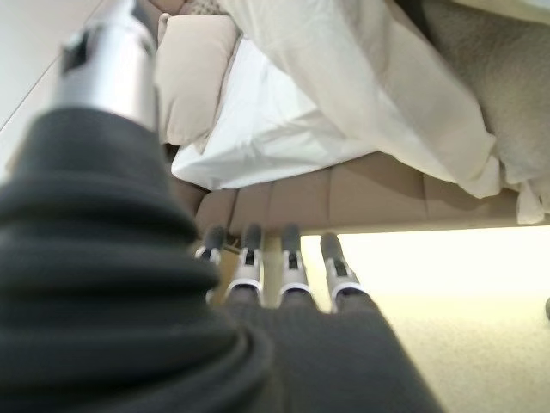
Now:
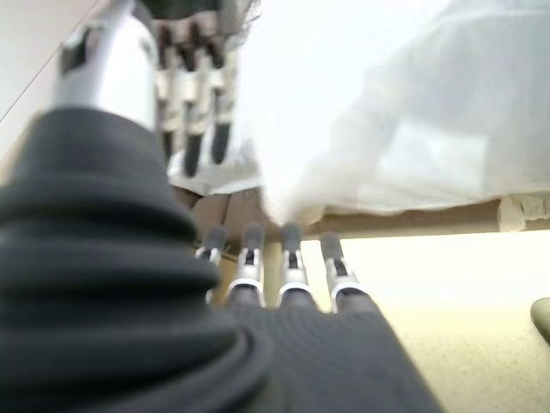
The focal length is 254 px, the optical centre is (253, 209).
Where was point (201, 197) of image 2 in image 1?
[209, 192]
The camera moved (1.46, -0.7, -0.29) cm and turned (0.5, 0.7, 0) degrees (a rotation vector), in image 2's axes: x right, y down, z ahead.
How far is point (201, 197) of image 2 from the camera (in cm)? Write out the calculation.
In image 1: (209, 192)
Lens distortion: small
Without the rotation = (209, 192) rotated by (-0.5, -0.7, 0) degrees = (206, 194)
Parallax in x = 206 - 201 = 5 px, too small to triangulate
Depth ≈ 99.5 cm
